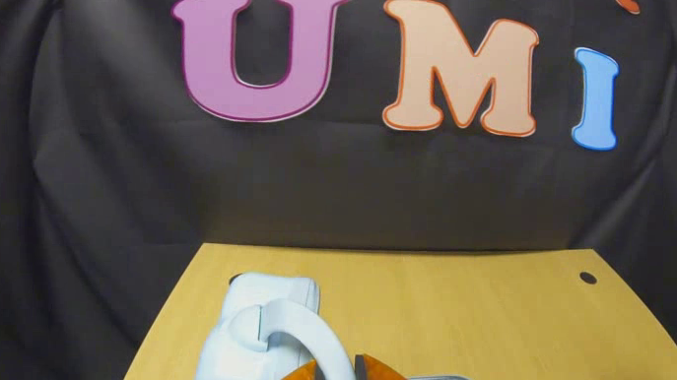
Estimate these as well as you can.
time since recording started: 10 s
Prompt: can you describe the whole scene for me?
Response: there's a light wood table in front of a black fabric backdrop with big colorful letters on it. a pale, whitish object with a curved handle-like part sits near the front of the table, with some orange pieces at the bottom edge of the view.

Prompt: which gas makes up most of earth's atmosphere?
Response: nitrogen

Prompt: Please tell me the depth of pixel (103, 358) as seen from the camera. (Unit: mm)
Response: 565 mm

Prompt: In this picture, how far from the camera is the wooden table located at (466, 311) in mm?
Response: 514 mm

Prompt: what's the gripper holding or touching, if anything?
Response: maybe the pale curved part, hard to be sure

Prompt: How far does the camera sit from pixel (557, 181) in mm?
Response: 620 mm

Prompt: From the camera's point of view, is pixel (519, 39) or pixel (605, 213) farther away?
Response: pixel (605, 213)

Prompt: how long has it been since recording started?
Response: 10 seconds

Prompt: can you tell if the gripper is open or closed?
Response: not clearly, it's mostly out of view

